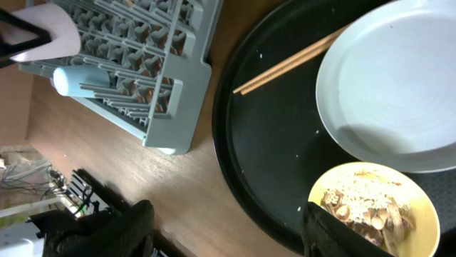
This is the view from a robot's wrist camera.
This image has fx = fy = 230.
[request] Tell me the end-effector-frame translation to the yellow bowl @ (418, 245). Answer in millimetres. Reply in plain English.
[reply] The arm brings its fingertips to the yellow bowl @ (418, 245) by translating the gripper 198mm right, 137mm down and 94mm forward.
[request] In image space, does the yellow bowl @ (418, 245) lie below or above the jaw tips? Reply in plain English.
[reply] In the camera image, the yellow bowl @ (418, 245) is below the jaw tips.
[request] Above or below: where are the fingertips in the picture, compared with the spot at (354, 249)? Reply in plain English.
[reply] The fingertips appear above the spot at (354, 249) in the picture.
